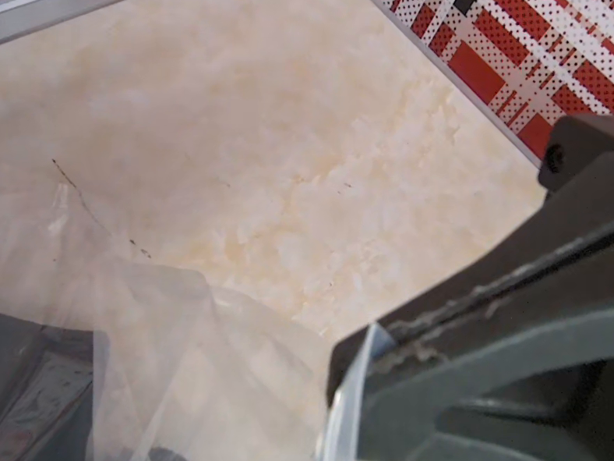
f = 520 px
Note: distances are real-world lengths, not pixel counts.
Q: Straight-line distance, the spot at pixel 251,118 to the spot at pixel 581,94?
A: 34.6 centimeters.
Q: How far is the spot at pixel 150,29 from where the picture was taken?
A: 44.6 centimeters.
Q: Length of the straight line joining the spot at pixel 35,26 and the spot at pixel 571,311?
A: 44.8 centimeters.
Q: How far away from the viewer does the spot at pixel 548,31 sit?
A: 52.0 centimeters.
